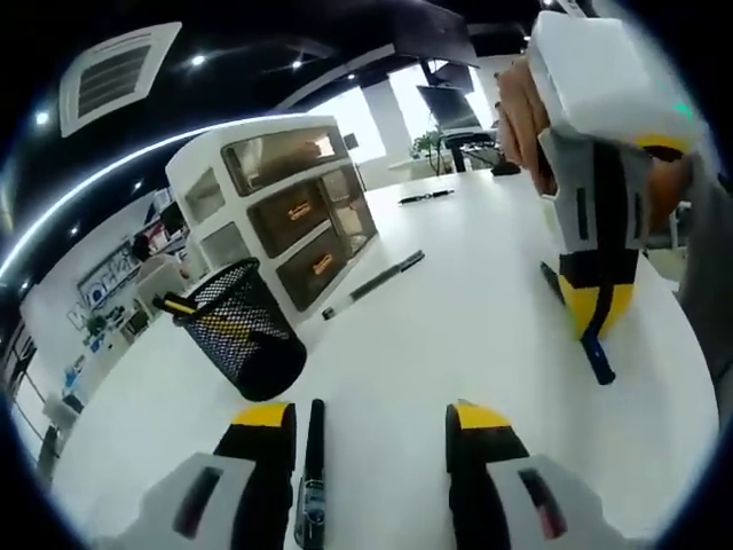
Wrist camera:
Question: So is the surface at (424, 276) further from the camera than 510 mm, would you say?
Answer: No

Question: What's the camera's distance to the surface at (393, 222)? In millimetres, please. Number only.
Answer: 469

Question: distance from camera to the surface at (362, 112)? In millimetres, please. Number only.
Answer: 3567

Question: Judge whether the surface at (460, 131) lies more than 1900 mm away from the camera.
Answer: No

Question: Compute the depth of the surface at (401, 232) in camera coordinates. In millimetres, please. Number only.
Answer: 405

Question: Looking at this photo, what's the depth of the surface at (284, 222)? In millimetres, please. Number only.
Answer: 238

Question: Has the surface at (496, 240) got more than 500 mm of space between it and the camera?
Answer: No

